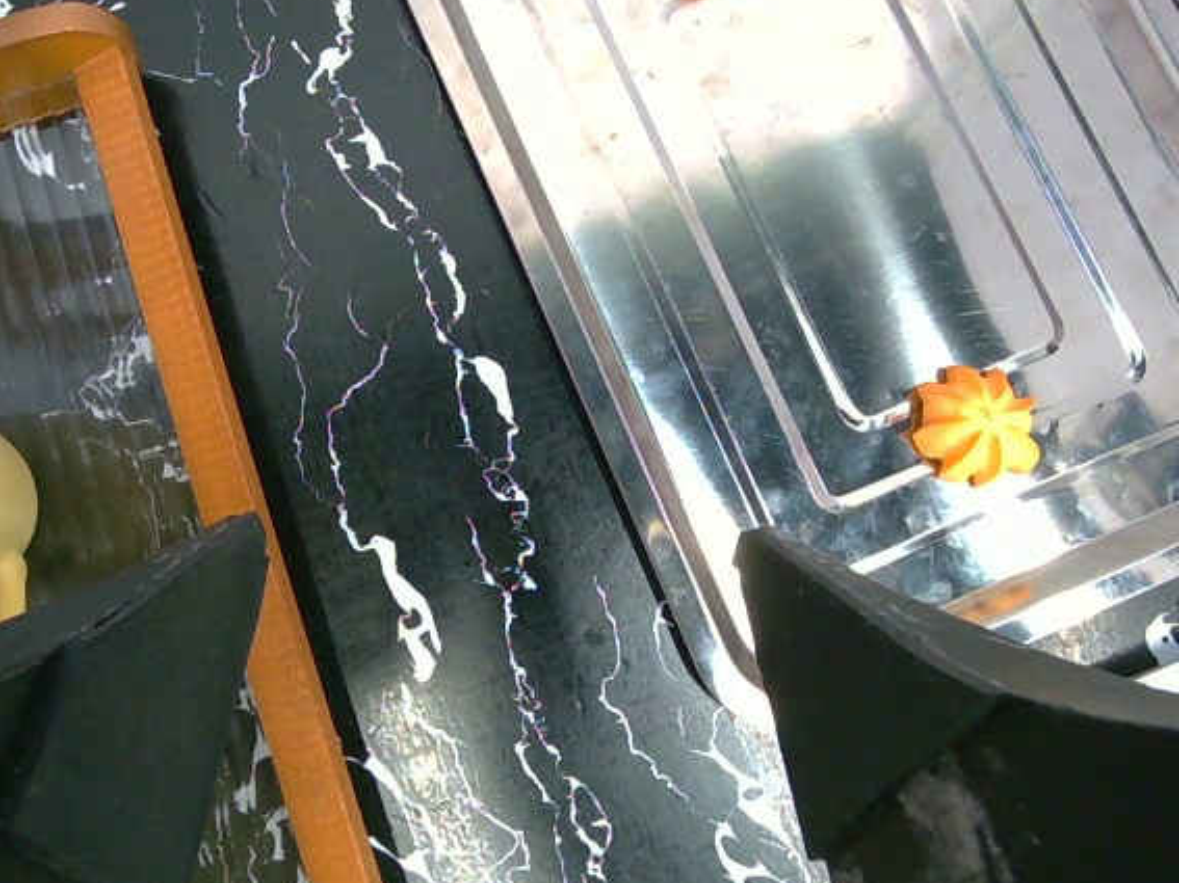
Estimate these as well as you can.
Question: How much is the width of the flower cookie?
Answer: My estimate is 1.6 inches.

